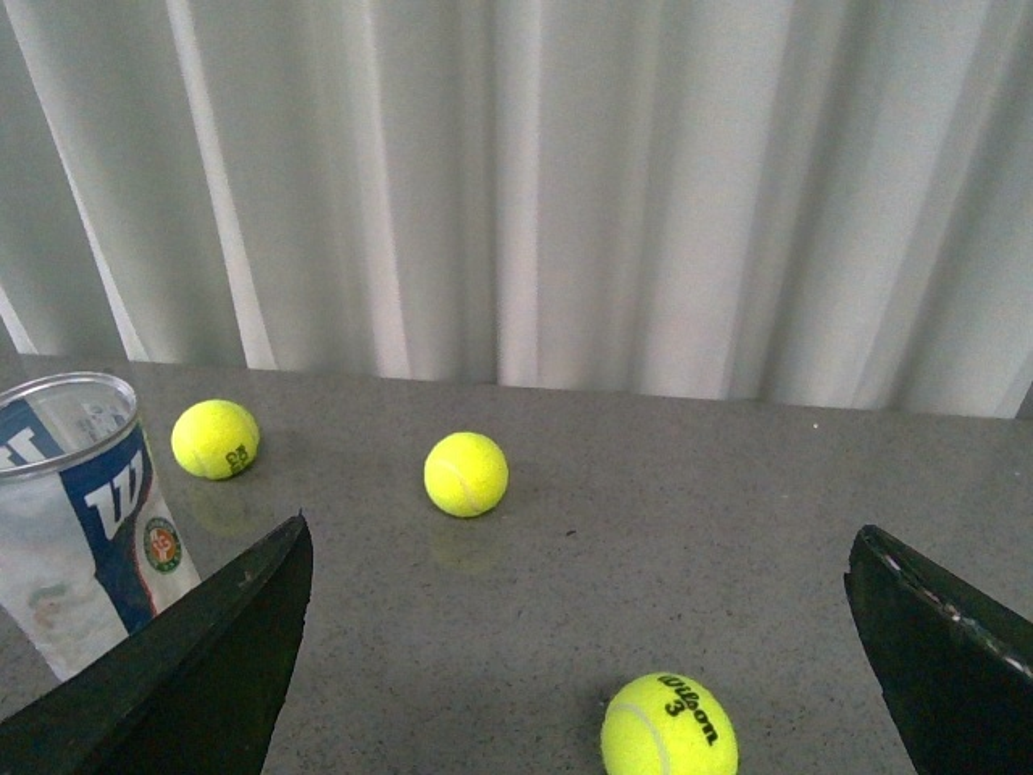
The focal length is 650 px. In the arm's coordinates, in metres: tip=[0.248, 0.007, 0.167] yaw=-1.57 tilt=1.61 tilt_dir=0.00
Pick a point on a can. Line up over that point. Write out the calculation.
Can: at (71, 511)
Spot straight below the gripper: below the picture
Offset right in the picture ≈ -0.182 m
Offset up in the picture ≈ 0.117 m
Picture right, in the arm's axes = (cos(yaw), sin(yaw)) = (cos(-1.57), sin(-1.57)) = (0.001, -1.000)
Picture up, in the arm's axes = (-sin(yaw), cos(yaw)) = (1.000, 0.001)
Move = offset right × picture right + offset up × picture up = -0.182 × (0.001, -1.000) + 0.117 × (1.000, 0.001) = (0.117, 0.182) m
Goal = tip + move = (0.248, 0.007) + (0.117, 0.182) = (0.365, 0.189) m
Distance to move = √(0.117² + 0.182²) = 0.216 m
Lined up to begin with (within 0.02 m)? 0.216 ≥ 0.02, so no
